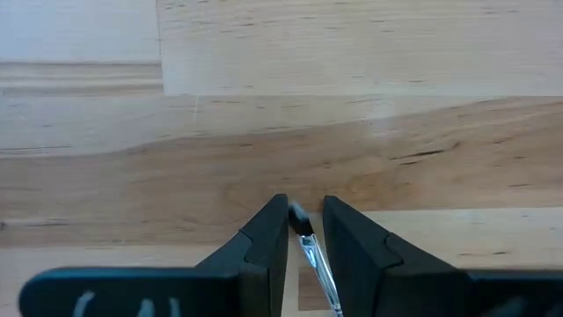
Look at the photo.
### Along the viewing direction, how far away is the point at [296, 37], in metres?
The camera is 0.086 metres from the point at [296, 37].

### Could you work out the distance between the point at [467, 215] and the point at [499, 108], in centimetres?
Straight line: 3.8 centimetres.

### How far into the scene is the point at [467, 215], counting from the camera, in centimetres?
Maybe 10.2 centimetres.

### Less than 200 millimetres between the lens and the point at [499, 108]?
Yes.

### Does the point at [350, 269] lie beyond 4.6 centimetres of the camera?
Yes.

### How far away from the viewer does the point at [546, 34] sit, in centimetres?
About 8.8 centimetres.

